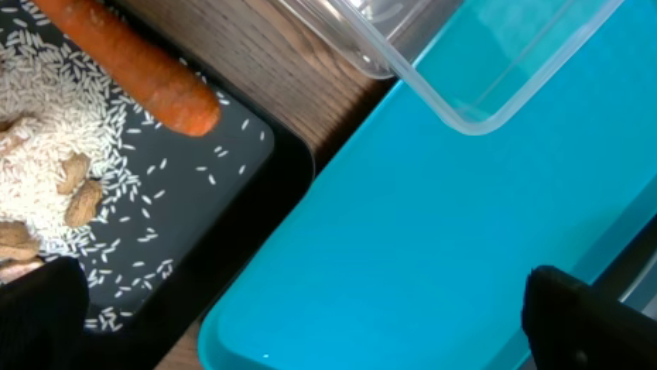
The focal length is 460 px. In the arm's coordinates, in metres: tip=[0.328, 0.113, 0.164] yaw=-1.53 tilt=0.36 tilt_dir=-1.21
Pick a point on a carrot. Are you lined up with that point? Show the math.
Carrot: at (153, 76)
Spot straight below the gripper: (205, 94)
Error right in the image ≈ -0.023 m
Error up in the image ≈ 0.010 m
Image right, in the arm's axes = (cos(yaw), sin(yaw)) = (cos(-1.53), sin(-1.53)) = (0.041, -0.999)
Image up, in the arm's axes = (-sin(yaw), cos(yaw)) = (0.999, 0.041)
Move = error right * image right + error up * image up = -0.023 * (0.041, -0.999) + 0.010 * (0.999, 0.041) = (0.009, 0.023) m
New position = tip + move = (0.328, 0.113) + (0.009, 0.023) = (0.337, 0.136) m
Length of the move = sqrt(0.009^2 + 0.023^2) = 0.025 m
Lined up (within 0.02 m)? 0.025 >= 0.02, so no
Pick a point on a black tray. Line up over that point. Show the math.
Black tray: at (218, 239)
Spot straight below the gripper: (205, 94)
Error right in the image ≈ 0.005 m
Error up in the image ≈ -0.098 m
Image right, in the arm's axes = (cos(yaw), sin(yaw)) = (cos(-1.53), sin(-1.53)) = (0.041, -0.999)
Image up, in the arm's axes = (-sin(yaw), cos(yaw)) = (0.999, 0.041)
Move = error right * image right + error up * image up = 0.005 * (0.041, -0.999) + (-0.098) * (0.999, 0.041) = (-0.098, -0.009) m
New position = tip + move = (0.328, 0.113) + (-0.098, -0.009) = (0.230, 0.104) m
Length of the move = sqrt((-0.098)^2 + (-0.009)^2) = 0.098 m
Lined up to begin with (within 0.02 m)? 0.098 >= 0.02, so no
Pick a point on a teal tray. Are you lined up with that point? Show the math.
Teal tray: at (379, 288)
Spot straight below the gripper: (205, 94)
Error right in the image ≈ 0.122 m
Error up in the image ≈ -0.170 m
Image right, in the arm's axes = (cos(yaw), sin(yaw)) = (cos(-1.53), sin(-1.53)) = (0.041, -0.999)
Image up, in the arm's axes = (-sin(yaw), cos(yaw)) = (0.999, 0.041)
Move = error right * image right + error up * image up = 0.122 * (0.041, -0.999) + (-0.170) * (0.999, 0.041) = (-0.165, -0.129) m
New position = tip + move = (0.328, 0.113) + (-0.165, -0.129) = (0.163, -0.016) m
Length of the move = sqrt((-0.165)^2 + (-0.129)^2) = 0.209 m
Lined up (within 0.02 m)? 0.209 >= 0.02, so no
